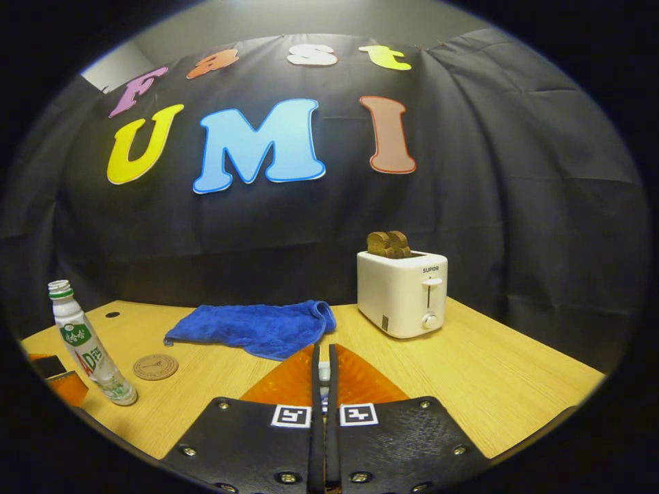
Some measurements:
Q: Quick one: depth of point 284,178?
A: 54.1 cm.
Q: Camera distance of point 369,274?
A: 44.9 cm.
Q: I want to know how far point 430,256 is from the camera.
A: 36.6 cm.
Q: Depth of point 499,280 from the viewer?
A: 50.2 cm.
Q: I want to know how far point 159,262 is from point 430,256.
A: 70.8 cm.
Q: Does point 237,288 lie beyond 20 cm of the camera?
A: Yep.
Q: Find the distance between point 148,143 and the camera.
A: 44.2 cm.
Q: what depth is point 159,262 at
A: 51.1 cm.
